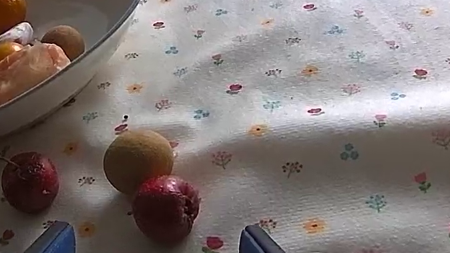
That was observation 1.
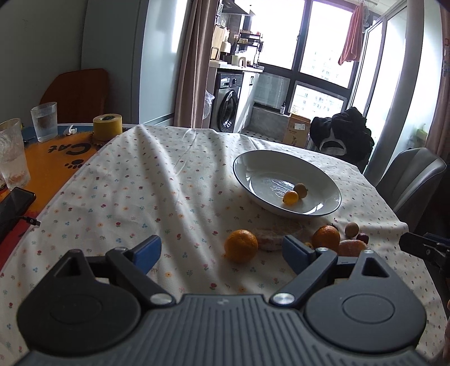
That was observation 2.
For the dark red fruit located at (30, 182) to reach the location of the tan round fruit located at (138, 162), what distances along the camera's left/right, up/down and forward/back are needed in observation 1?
45 millimeters to the right / 10 millimeters up / 11 millimeters back.
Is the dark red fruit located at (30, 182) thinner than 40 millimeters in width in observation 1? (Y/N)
Y.
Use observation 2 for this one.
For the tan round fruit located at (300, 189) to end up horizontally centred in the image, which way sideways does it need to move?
Left.
